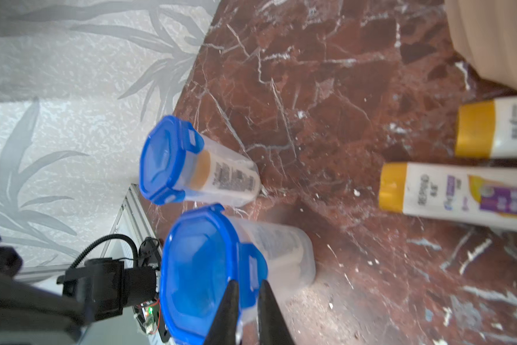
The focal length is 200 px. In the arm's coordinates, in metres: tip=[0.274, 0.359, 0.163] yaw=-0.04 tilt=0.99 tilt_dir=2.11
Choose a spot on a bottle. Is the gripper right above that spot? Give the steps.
Bottle: pixel (476, 195)
Spot straight below the gripper: (340, 263)
Gap right in the image ≈ 0.106 m
Gap up in the image ≈ 0.050 m
Image right, in the arm's axes = (cos(yaw), sin(yaw)) = (cos(-0.04), sin(-0.04)) = (0.999, -0.040)
Image up, in the arm's axes = (-sin(yaw), cos(yaw)) = (0.040, 0.999)
Move = gap right * image right + gap up * image up = 0.106 * (0.999, -0.040) + 0.050 * (0.040, 0.999) = (0.108, 0.046) m
New position = tip + move = (0.274, 0.359) + (0.108, 0.046) = (0.382, 0.405) m
Distance to move = sqrt(0.108^2 + 0.046^2) = 0.117 m
Lined up (within 0.02 m)? 0.117 >= 0.02, so no
